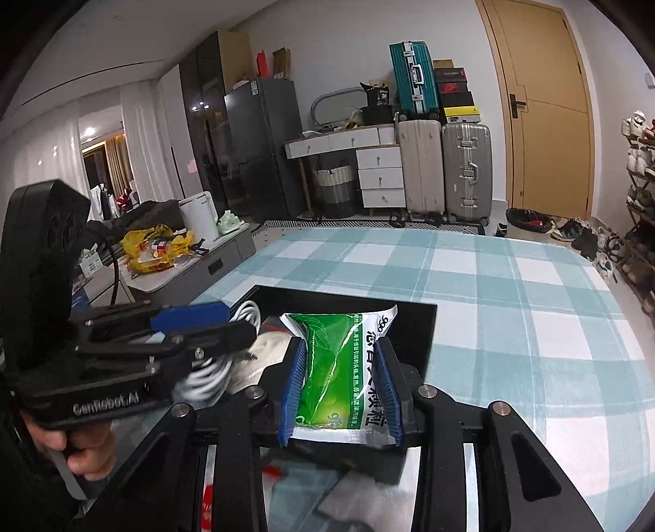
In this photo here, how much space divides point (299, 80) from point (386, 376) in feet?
8.920

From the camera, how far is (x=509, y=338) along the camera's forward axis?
0.723 feet

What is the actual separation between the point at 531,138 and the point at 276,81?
7.557 ft

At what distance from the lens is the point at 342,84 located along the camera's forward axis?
1.741 m

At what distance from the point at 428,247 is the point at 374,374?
359 millimetres

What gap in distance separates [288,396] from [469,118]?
1.914 metres

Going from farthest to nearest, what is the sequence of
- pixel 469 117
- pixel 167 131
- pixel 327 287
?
pixel 167 131
pixel 469 117
pixel 327 287

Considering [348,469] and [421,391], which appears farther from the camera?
[348,469]

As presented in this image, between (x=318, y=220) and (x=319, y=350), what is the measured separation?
2074 millimetres

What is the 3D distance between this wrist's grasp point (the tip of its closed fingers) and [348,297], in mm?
81

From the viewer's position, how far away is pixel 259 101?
1.678 meters

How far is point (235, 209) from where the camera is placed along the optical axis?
2.682 metres

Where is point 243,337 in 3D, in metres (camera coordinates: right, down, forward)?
(-0.056, 0.031, 0.136)

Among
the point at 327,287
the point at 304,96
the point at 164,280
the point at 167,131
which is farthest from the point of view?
the point at 167,131

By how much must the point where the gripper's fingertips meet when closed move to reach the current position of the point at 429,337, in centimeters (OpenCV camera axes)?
(5.8, -0.1, 2.7)

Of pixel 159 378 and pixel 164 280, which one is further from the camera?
pixel 164 280

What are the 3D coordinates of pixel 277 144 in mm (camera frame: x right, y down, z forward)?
(-552, -1235, 1939)

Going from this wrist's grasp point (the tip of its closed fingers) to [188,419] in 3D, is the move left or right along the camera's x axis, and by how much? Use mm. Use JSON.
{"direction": "left", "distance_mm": 50}

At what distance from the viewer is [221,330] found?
0.126 m

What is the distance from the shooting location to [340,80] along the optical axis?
1.720m

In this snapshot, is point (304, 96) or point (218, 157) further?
point (218, 157)

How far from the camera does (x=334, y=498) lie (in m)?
0.112

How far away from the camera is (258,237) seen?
2.042 meters

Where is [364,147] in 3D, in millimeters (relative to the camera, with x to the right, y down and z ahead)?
(183, -1010, 1670)

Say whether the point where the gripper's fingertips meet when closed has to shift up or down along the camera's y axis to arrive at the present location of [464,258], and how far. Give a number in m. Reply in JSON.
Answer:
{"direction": "up", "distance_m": 0.077}

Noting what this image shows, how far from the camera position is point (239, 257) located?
41.66 inches

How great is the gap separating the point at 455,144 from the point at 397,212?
28.12 inches
